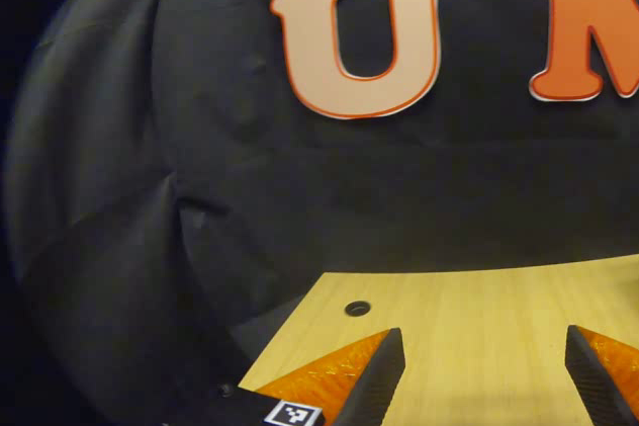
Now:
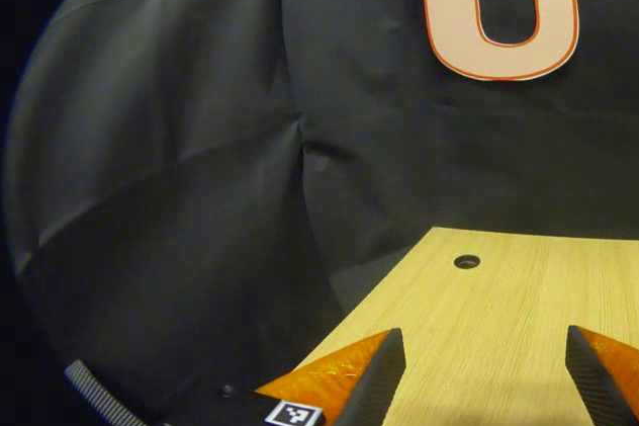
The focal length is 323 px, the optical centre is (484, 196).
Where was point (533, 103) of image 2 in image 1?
[401, 138]
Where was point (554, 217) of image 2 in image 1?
[438, 253]
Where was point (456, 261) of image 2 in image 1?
[347, 308]
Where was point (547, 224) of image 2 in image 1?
[432, 261]
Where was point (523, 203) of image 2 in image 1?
[403, 243]
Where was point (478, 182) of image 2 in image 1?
[353, 225]
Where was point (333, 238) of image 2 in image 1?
[226, 294]
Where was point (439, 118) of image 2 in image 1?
[304, 162]
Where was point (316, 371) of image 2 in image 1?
on the gripper
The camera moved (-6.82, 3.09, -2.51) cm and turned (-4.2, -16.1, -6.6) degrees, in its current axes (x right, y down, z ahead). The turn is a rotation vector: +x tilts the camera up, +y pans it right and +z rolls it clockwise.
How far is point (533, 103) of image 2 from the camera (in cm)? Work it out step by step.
Same point in image 1: (401, 138)
Lens distortion: too large to triangulate
Depth by eye ≈ 53.2 cm
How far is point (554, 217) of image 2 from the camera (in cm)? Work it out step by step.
Same point in image 1: (438, 253)
Lens distortion: too large to triangulate
Depth by eye ≈ 63.6 cm
